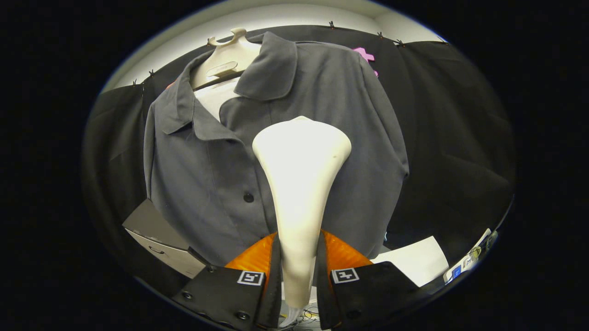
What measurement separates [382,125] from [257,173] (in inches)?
6.98

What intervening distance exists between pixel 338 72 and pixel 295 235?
0.218 metres

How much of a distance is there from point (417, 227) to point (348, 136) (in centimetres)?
151.6

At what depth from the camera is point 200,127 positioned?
0.150 meters

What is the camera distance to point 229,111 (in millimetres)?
158

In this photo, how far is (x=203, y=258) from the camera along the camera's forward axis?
0.289m

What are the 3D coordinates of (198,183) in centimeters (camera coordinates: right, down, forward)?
(-15.7, 2.1, 20.0)

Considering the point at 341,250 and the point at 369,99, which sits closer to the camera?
the point at 341,250

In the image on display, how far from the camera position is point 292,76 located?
0.143m

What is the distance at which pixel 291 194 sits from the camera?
12.2 centimetres

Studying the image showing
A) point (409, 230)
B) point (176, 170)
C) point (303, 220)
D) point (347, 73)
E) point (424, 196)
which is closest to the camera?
point (303, 220)

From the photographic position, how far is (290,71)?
0.139 meters

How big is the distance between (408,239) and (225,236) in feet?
5.433

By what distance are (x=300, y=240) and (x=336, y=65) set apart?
0.767 ft

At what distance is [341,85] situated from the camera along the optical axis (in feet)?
0.508

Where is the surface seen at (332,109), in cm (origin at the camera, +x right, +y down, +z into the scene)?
(4.2, -8.8, 16.6)

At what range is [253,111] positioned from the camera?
0.164m

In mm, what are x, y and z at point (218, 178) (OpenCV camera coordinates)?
(-114, 10, 194)

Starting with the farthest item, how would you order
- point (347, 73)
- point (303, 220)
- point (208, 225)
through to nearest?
point (208, 225)
point (347, 73)
point (303, 220)

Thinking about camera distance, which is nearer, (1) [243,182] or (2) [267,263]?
(2) [267,263]

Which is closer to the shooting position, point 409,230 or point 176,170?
point 176,170

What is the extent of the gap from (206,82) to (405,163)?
1.039ft

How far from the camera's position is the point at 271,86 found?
0.484 feet
